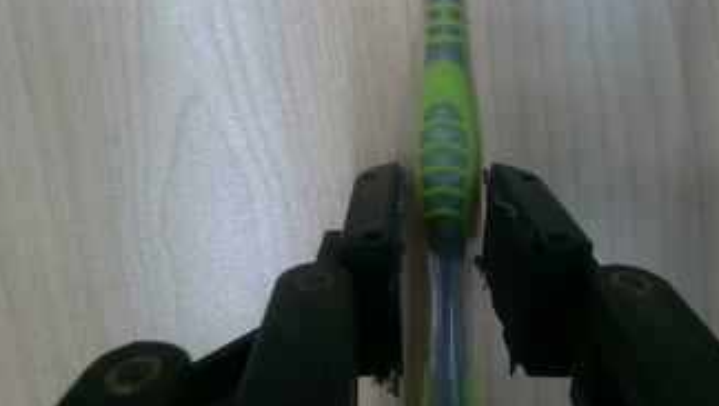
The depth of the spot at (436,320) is 94 millimetres.
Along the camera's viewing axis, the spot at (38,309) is 124 millimetres out.
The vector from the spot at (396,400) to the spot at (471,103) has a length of 78 millimetres.
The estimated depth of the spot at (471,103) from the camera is 94 millimetres.
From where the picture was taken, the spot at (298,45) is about 108 millimetres away.
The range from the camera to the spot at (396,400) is 125 millimetres.
